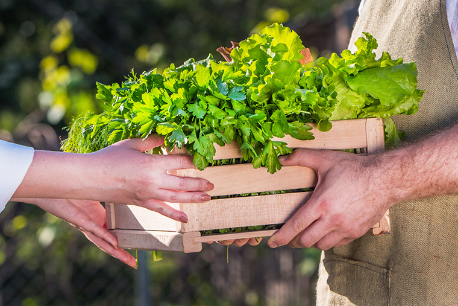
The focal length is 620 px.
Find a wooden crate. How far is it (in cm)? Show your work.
Pixel: (241, 207)
Opposite edges: (118, 244), (383, 140)
Apparent size = sqrt((383 - 118)^2 + (244 - 140)^2) = 285 px
True size ≈ 38.0 cm
Depth = focal length * true size / apparent size = 620 * 38.0 / 285 = 82.7 cm
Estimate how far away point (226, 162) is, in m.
0.825
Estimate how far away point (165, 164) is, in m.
0.776
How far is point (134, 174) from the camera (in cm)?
77.1
